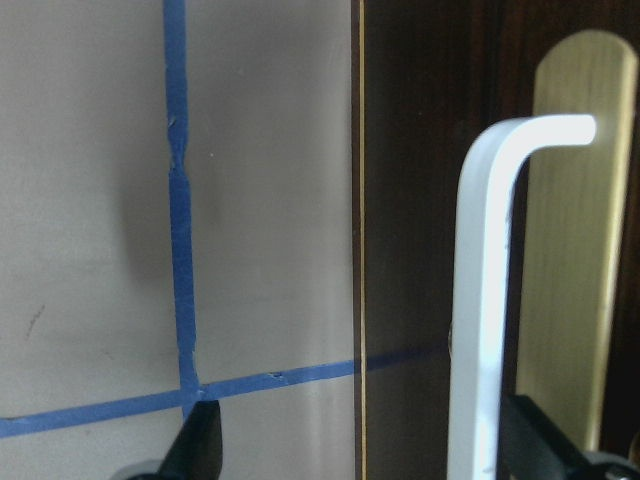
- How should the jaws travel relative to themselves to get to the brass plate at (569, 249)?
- 5.4 cm to the right, then 5.9 cm up, then 2.9 cm back.
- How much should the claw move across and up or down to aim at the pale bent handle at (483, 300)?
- 3.0 cm to the right, then 4.6 cm up.
